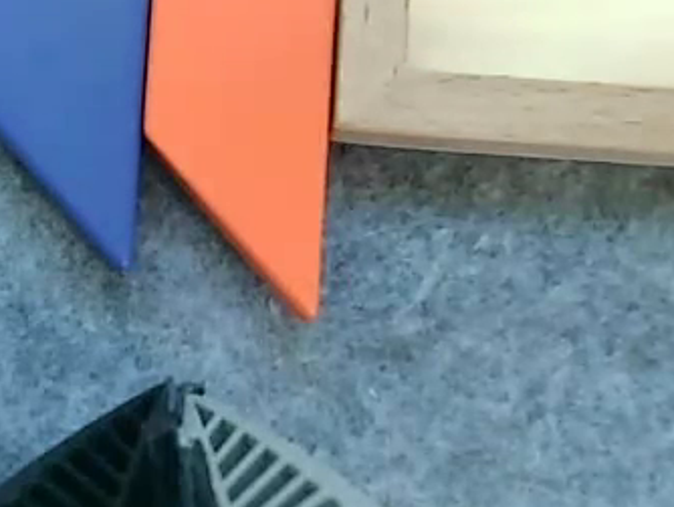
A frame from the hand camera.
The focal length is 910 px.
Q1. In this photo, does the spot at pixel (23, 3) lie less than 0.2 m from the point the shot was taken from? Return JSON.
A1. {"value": true}

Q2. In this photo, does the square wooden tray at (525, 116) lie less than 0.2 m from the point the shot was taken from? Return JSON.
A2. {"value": true}

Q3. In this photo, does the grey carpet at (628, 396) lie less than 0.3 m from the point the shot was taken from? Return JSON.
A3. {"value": true}

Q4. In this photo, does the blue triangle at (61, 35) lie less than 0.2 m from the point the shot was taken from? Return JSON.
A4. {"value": true}

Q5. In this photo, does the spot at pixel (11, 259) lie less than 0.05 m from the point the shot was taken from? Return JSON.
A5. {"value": false}

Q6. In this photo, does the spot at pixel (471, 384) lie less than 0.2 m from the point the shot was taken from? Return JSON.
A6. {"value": true}

